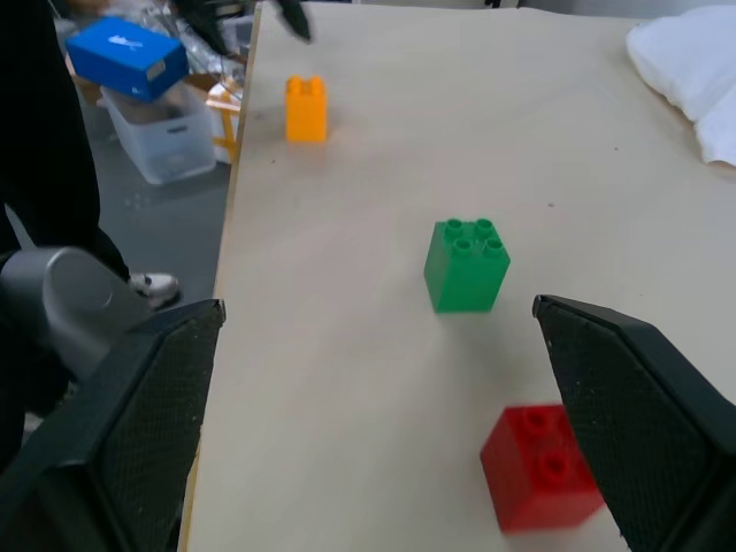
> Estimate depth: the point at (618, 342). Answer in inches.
Approx. 2.9 in.
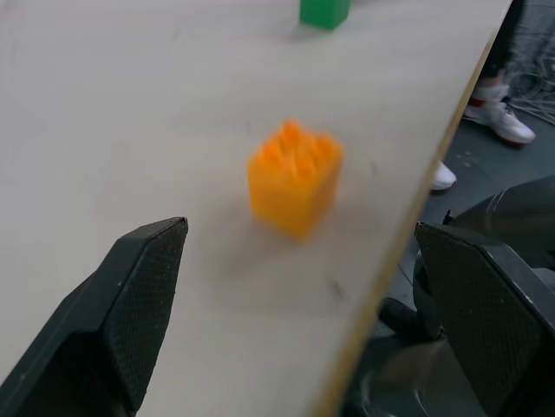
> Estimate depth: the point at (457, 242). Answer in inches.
Approx. 3.3 in.
